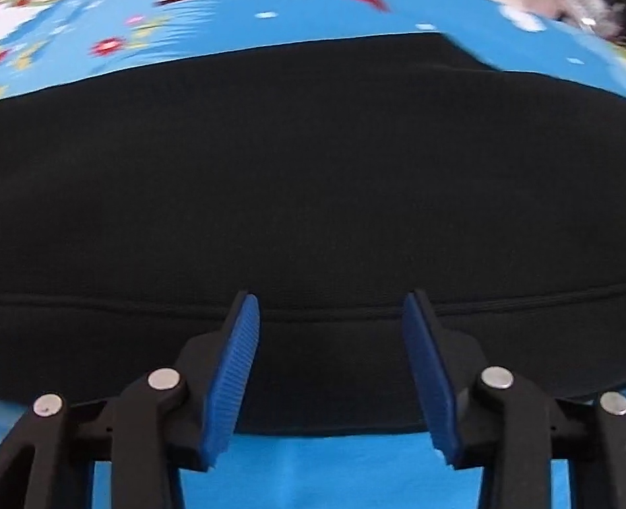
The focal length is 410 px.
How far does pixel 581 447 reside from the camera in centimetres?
6.4

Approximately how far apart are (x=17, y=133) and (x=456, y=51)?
1.140ft

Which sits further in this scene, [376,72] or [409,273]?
[376,72]

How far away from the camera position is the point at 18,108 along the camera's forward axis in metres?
0.231

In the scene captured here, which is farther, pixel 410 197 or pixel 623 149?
pixel 623 149

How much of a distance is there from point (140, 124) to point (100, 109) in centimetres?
4.0

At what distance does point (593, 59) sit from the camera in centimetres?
40.7

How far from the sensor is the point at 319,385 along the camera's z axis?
6.20 inches

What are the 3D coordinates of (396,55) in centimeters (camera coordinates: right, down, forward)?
(6.3, -15.0, 27.7)

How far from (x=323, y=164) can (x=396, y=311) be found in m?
0.091

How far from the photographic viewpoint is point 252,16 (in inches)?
13.71

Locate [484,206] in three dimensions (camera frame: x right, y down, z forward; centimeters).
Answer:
(9.3, -2.4, 20.5)

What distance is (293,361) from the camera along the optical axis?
159 mm

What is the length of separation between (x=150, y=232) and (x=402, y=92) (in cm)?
18.2

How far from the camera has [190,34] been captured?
322 millimetres

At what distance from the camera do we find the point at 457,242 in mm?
190

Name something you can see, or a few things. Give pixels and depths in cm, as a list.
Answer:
- black pants (269,190): 20.2 cm
- bed sheet (335,487): 14.8 cm

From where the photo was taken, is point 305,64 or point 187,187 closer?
point 187,187
